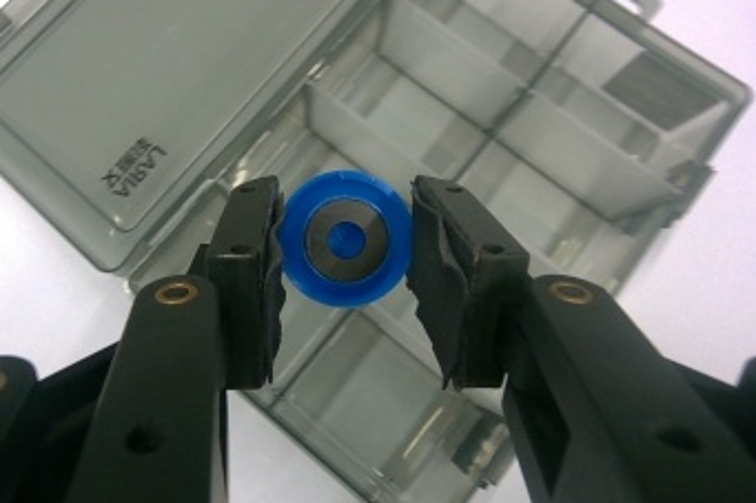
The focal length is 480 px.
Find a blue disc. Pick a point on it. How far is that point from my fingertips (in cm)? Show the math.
Where the fingertips would meet: at (336, 216), depth: about 10.8 cm
Blue disc: at (364, 249), depth: about 9.5 cm
Ahead = object depth - fingertip depth = 9.5 - 10.8 = -1.3 cm
Right of the fingertips: about 0.5 cm
Down from the fingertips: about 0.7 cm
Total distance = sqrt(ahead^2 + right^2 + down^2) = sqrt((-1.3)^2 + 0.5^2 + 0.7^2) = 1.6 cm
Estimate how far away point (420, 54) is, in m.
0.200
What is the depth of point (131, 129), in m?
0.206
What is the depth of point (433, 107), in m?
0.216
